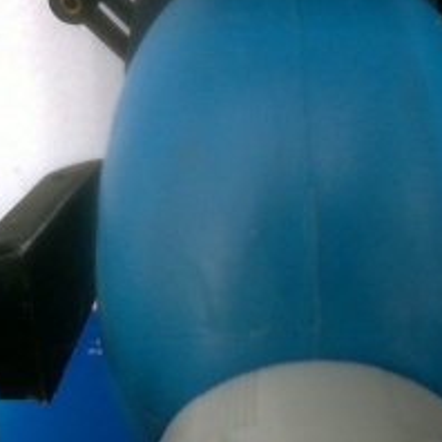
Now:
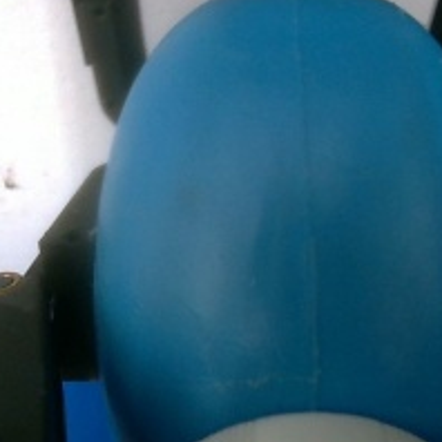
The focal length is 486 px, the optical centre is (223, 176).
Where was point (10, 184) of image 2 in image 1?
out of view
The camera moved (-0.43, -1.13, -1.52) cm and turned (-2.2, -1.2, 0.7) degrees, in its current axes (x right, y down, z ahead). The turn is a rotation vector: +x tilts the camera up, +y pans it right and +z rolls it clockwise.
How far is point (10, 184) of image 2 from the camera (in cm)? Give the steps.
Match in image 1: out of view, so can't triangulate
Depth ≈ 29.2 cm
